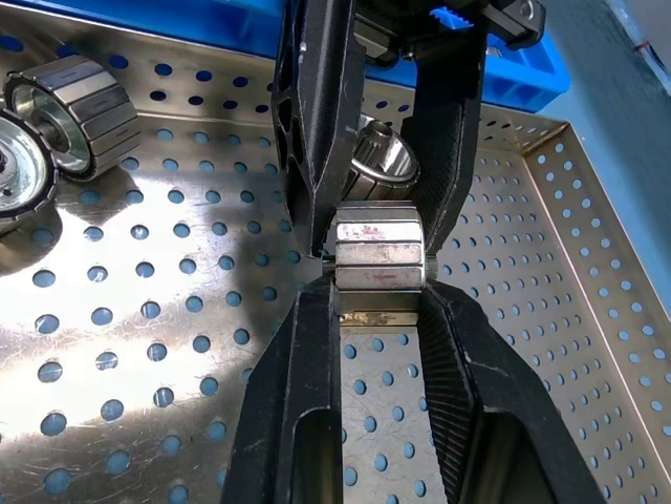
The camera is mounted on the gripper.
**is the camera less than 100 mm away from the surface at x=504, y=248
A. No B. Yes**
A. No

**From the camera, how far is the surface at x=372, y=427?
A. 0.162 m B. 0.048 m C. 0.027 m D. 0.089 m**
A. 0.162 m

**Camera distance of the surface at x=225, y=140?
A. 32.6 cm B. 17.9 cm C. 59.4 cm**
B. 17.9 cm

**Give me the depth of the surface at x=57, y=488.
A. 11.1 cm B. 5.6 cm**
A. 11.1 cm

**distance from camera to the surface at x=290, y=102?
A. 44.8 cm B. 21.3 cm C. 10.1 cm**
C. 10.1 cm

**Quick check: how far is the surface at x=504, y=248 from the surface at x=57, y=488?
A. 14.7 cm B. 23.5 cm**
B. 23.5 cm

